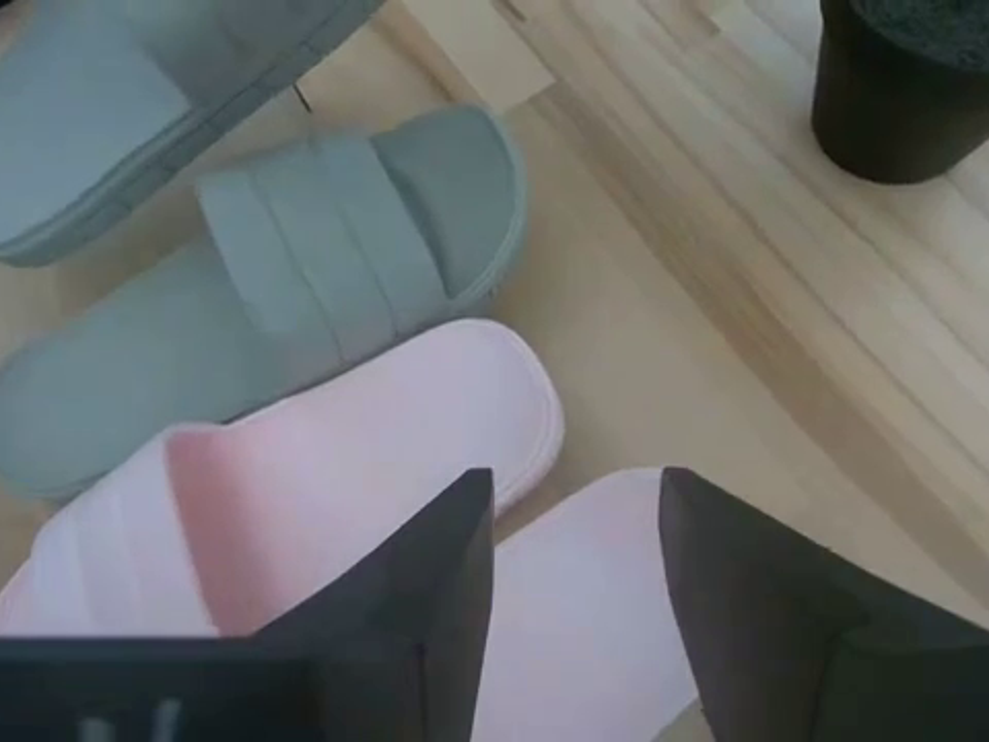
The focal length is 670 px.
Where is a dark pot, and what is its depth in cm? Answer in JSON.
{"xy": [909, 112], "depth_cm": 28.5}
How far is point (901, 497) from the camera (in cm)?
30.1
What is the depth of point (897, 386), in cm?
31.6
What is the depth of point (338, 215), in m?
0.27
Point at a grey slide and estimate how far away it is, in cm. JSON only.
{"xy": [359, 248], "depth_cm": 26.4}
